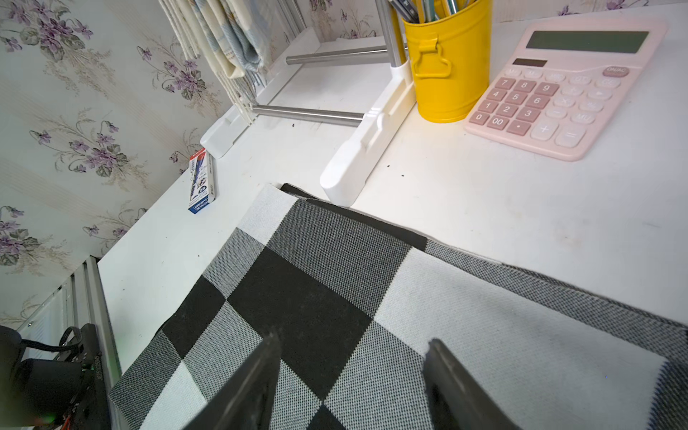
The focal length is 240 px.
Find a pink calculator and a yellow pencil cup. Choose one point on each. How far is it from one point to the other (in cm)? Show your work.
Pink calculator: at (548, 105), depth ≈ 24.9 cm
Yellow pencil cup: at (450, 42), depth ≈ 24.2 cm
Offset in the image plane ≈ 11.9 cm
Depth offset = 24.9 − 24.2 = 0.7 cm
Total distance = √(offset in the image plane² + depth offset²) = √(11.9² + 0.7²) = 11.9 cm
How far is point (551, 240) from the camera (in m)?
0.201
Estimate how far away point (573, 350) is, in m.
0.160
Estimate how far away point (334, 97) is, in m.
0.463
